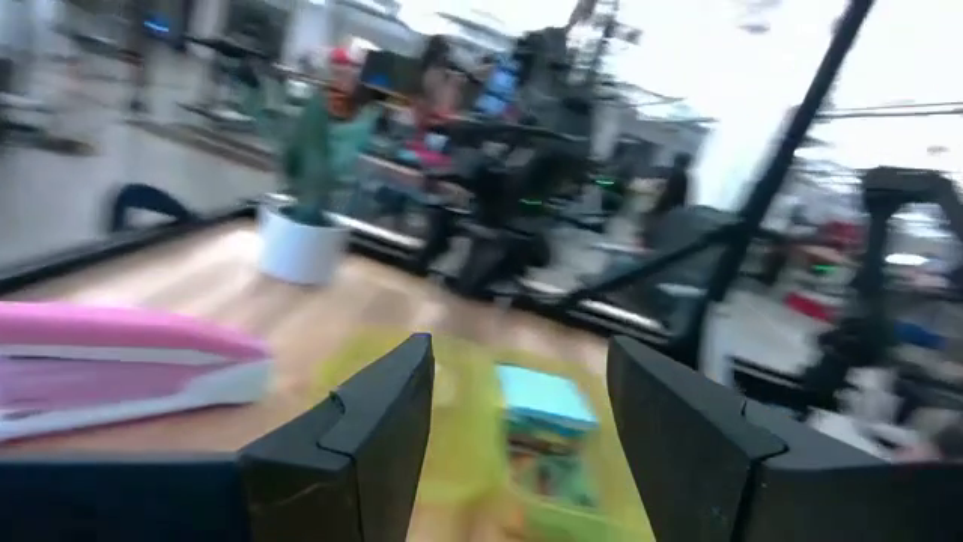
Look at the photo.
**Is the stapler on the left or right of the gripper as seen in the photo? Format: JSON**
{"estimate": "left"}

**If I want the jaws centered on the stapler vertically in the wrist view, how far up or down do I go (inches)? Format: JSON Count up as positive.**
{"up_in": -3.5}

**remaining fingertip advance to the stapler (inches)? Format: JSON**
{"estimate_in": 6.0}

